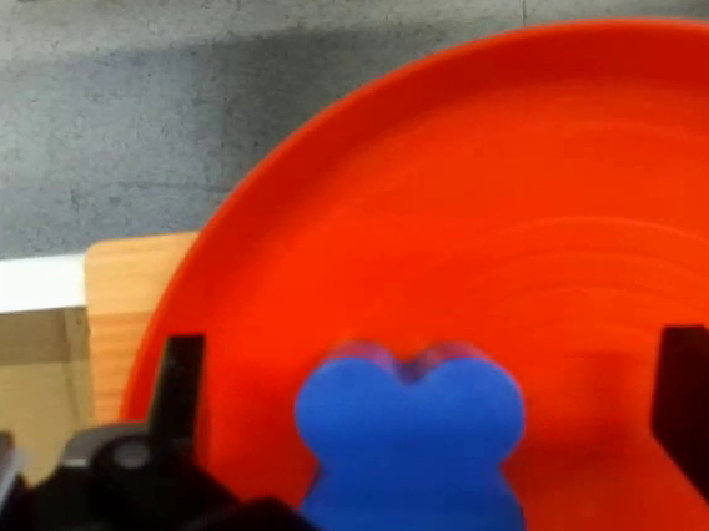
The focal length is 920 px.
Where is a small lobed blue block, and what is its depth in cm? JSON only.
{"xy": [410, 425], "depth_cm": 17.4}
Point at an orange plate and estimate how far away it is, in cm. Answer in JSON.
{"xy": [598, 182], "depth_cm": 18.6}
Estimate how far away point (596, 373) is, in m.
0.191
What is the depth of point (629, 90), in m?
0.179
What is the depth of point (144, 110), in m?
0.826
